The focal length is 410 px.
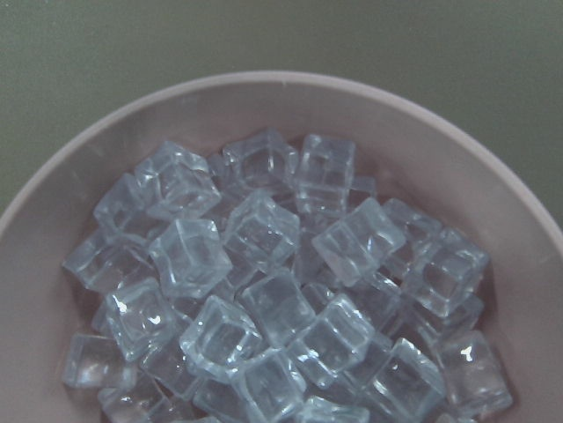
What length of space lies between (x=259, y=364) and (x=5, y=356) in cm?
9.0

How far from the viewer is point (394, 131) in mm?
133

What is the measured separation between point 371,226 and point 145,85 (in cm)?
15.6

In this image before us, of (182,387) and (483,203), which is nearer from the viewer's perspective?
(483,203)

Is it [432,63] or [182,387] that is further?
[432,63]

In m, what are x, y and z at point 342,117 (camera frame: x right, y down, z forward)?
(0.020, -0.032, 0.137)

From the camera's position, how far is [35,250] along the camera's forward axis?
0.143 metres

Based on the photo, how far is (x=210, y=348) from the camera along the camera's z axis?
0.516 feet

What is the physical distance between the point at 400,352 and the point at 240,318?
0.211 ft

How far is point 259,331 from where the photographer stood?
156 mm

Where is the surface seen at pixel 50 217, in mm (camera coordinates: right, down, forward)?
(-80, 1, 141)

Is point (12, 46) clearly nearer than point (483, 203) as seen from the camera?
No

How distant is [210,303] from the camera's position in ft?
0.515

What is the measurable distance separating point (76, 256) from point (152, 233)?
1.17 inches

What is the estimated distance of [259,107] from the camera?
0.139 m

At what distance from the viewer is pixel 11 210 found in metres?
0.130

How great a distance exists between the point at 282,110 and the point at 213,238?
2.15 inches

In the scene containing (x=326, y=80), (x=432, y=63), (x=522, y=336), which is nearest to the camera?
(x=326, y=80)

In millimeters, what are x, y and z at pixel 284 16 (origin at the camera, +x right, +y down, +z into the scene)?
(1, -109, 226)

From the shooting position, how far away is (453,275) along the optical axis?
0.154 metres

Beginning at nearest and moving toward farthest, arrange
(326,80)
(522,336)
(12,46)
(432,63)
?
1. (326,80)
2. (522,336)
3. (432,63)
4. (12,46)

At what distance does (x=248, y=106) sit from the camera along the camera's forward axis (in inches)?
5.45

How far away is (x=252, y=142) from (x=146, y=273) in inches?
2.53
